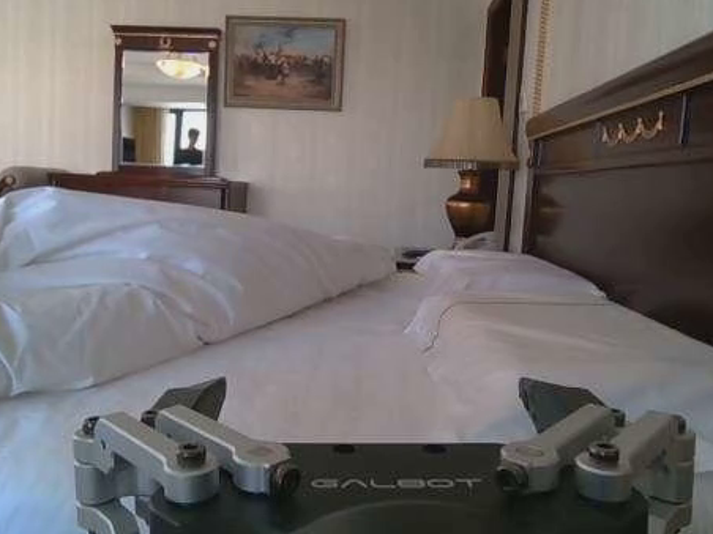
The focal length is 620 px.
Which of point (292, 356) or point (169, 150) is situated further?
point (169, 150)

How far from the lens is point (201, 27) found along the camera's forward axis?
12.946 ft

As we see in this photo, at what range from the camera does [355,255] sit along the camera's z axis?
1.690 m

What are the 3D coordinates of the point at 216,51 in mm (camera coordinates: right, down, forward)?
(-925, -1429, 4012)

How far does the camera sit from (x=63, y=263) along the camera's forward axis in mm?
991

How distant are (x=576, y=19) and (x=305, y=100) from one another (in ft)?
7.553

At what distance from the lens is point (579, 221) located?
71.17 inches

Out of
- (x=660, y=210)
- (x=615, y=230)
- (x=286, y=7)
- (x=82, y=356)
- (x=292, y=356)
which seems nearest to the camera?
(x=82, y=356)

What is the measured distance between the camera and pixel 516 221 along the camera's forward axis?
279.1 cm

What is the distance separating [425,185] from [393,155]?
0.288m

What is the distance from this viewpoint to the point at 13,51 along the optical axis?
13.441 ft

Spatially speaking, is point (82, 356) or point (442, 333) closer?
point (82, 356)

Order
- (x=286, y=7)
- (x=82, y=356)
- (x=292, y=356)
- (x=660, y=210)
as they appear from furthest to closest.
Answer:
(x=286, y=7), (x=660, y=210), (x=292, y=356), (x=82, y=356)

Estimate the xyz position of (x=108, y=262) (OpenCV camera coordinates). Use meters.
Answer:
(-0.418, -0.008, 1.026)

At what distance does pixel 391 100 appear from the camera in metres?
4.036

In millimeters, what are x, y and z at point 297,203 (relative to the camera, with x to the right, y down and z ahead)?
(-403, -427, 4152)

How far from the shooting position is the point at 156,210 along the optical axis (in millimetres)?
1142

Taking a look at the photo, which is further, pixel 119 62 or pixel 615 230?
pixel 119 62

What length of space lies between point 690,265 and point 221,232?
0.892m

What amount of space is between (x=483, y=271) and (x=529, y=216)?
2.625 ft

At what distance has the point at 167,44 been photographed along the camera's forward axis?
3.985m

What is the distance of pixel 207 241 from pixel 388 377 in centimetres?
43.0

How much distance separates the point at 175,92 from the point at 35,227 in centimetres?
331.8
